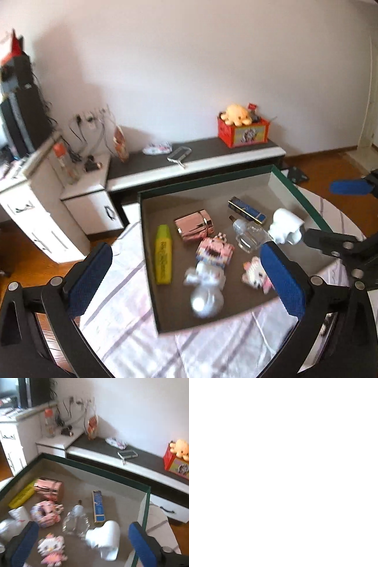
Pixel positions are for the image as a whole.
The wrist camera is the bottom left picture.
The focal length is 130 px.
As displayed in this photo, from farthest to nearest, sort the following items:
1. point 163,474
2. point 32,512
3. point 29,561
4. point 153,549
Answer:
point 163,474
point 32,512
point 29,561
point 153,549

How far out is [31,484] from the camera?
0.283 meters

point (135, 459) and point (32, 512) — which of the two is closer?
point (32, 512)

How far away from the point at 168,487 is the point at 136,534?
91.6 cm

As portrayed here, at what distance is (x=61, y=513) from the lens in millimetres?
250

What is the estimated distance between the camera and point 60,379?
38.80 inches

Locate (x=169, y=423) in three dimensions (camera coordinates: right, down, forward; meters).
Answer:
(0.639, -0.430, 0.922)

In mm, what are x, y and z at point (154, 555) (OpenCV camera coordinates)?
(38, 48, 62)

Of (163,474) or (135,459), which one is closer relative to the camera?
(163,474)

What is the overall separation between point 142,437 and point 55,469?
38.56 inches

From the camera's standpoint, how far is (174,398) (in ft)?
2.566

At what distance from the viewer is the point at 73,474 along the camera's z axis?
1.056ft

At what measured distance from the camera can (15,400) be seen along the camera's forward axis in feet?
3.700

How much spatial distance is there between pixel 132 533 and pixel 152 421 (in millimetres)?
1109

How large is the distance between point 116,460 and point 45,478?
761 millimetres

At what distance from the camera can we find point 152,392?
83.1 cm

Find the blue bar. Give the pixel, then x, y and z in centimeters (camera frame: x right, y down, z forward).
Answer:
[98,505], at (0.9, 6.7, 25.8)

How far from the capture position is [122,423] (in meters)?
1.087
